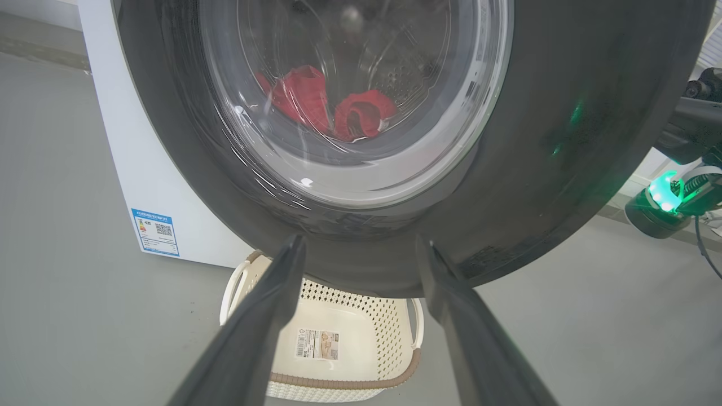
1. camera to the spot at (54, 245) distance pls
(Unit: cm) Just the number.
44.6
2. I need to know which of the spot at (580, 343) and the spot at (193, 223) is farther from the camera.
spot at (580, 343)
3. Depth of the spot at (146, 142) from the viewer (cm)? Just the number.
37.1
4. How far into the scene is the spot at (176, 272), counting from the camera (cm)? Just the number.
49.6
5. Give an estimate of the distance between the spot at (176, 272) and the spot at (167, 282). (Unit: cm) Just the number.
2.3
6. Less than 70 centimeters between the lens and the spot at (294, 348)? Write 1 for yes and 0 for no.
1
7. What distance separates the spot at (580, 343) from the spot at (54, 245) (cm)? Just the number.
120.0
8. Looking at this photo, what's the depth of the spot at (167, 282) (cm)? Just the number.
47.8
